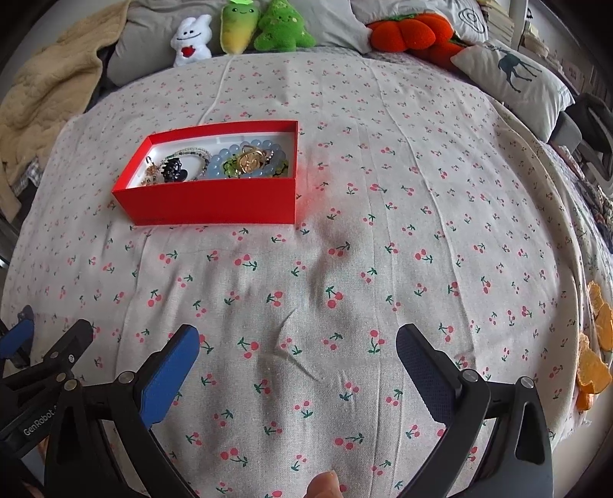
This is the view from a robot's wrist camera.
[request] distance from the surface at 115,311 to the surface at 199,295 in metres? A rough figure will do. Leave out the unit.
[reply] 0.09
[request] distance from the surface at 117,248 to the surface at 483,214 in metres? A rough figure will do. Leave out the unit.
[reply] 0.42
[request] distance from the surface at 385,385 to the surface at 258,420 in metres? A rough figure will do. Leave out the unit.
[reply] 0.09
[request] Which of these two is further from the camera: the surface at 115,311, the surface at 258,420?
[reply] surface at 115,311
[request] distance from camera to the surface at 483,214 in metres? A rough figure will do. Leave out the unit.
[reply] 0.22
